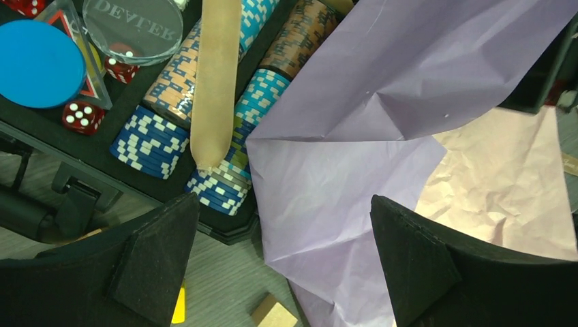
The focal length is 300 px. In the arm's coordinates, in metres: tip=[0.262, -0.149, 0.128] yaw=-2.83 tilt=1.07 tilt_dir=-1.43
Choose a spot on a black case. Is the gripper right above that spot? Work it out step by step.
Black case: pixel (31, 125)
Where the gripper would land: (261, 204)
Offset right in the image ~ -0.138 m
Offset up in the image ~ 0.044 m
Image right, in the arm's axes = (cos(yaw), sin(yaw)) = (cos(-2.83), sin(-2.83)) = (-0.952, -0.307)
Image up, in the arm's axes = (-sin(yaw), cos(yaw)) = (0.307, -0.952)
Move = offset right * image right + offset up * image up = -0.138 * (-0.952, -0.307) + 0.044 * (0.307, -0.952) = (0.145, 0.000) m
Goal = tip + move = (0.262, -0.149) + (0.145, 0.000) = (0.407, -0.149) m
Length of the move = sqrt(0.145**2 + 0.000**2) = 0.145 m
Lined up (within 0.02 m)? 0.145 >= 0.02, so no
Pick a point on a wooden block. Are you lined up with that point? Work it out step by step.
Wooden block: pixel (270, 313)
Where the gripper would land: (261, 204)
Offset right in the image ~ 0.017 m
Offset up in the image ~ -0.084 m
Image right, in the arm's axes = (cos(yaw), sin(yaw)) = (cos(-2.83), sin(-2.83)) = (-0.952, -0.307)
Image up, in the arm's axes = (-sin(yaw), cos(yaw)) = (0.307, -0.952)
Move = offset right * image right + offset up * image up = 0.017 * (-0.952, -0.307) + (-0.084) * (0.307, -0.952) = (-0.042, 0.075) m
Goal = tip + move = (0.262, -0.149) + (-0.042, 0.075) = (0.220, -0.074) m
Length of the move = sqrt((-0.042)**2 + 0.075**2) = 0.086 m
Lined up (within 0.02 m)? 0.086 >= 0.02, so no
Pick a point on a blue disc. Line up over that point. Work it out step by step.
Blue disc: pixel (43, 65)
Where the gripper would land: (261, 204)
Offset right in the image ~ -0.132 m
Offset up in the image ~ 0.079 m
Image right, in the arm's axes = (cos(yaw), sin(yaw)) = (cos(-2.83), sin(-2.83)) = (-0.952, -0.307)
Image up, in the arm's axes = (-sin(yaw), cos(yaw)) = (0.307, -0.952)
Move = offset right * image right + offset up * image up = -0.132 * (-0.952, -0.307) + 0.079 * (0.307, -0.952) = (0.150, -0.035) m
Goal = tip + move = (0.262, -0.149) + (0.150, -0.035) = (0.412, -0.184) m
Length of the move = sqrt(0.150**2 + (-0.035)**2) = 0.154 m
Already lined up (within 0.02 m)? 0.154 >= 0.02, so no
